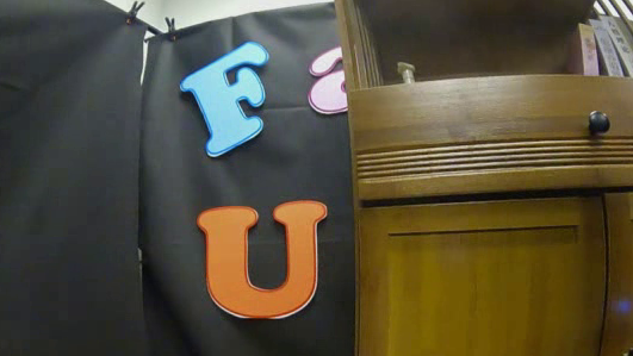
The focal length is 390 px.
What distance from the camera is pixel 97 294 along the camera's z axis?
2.296ft

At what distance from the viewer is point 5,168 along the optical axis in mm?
574

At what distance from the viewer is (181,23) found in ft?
3.91

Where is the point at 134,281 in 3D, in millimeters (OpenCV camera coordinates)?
(-434, 270, 799)

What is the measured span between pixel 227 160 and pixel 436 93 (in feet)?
2.19

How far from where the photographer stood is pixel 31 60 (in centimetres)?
65.4

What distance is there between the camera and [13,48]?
61.0 cm

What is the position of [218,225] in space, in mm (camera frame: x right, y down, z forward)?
(-242, 131, 914)

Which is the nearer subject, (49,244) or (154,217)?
(49,244)

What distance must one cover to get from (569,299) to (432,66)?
0.69 m

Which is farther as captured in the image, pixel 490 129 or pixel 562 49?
pixel 562 49

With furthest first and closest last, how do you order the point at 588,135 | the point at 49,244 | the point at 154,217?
the point at 154,217 > the point at 49,244 > the point at 588,135

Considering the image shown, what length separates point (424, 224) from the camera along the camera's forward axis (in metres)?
0.38

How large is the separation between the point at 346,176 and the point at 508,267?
0.59 metres

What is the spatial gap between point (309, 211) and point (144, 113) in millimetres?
556

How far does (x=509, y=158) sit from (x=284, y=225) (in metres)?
0.62

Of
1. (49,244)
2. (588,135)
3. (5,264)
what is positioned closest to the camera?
(588,135)

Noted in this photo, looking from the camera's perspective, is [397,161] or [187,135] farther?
[187,135]

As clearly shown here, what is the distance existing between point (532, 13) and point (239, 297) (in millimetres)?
1055

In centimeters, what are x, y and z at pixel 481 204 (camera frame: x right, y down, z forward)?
(17.2, 2.5, 37.2)

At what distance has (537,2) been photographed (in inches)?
26.43

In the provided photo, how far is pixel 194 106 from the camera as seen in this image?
103.3 centimetres

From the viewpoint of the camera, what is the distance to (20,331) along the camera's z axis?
512mm
